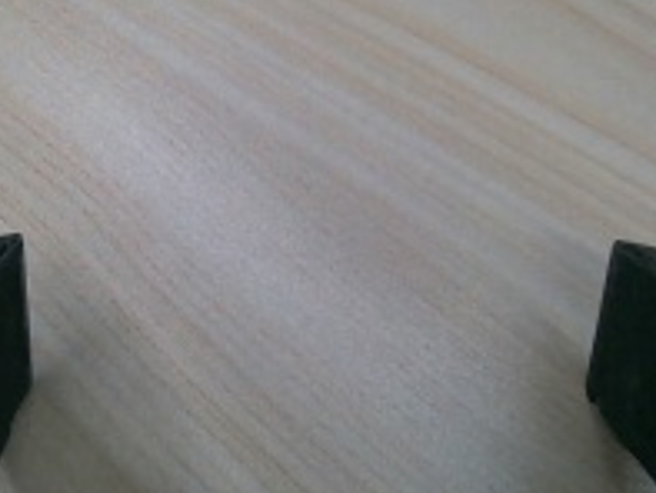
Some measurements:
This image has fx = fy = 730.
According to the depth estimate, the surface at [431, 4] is 14.1 centimetres from the camera.
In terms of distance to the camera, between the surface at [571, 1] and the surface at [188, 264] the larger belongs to the surface at [571, 1].
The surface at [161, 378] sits 10.4 centimetres from the camera.
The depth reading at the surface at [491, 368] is 11.0 centimetres.
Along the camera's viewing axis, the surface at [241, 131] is 12.4 centimetres out.
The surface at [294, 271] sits 11.3 centimetres from the camera.
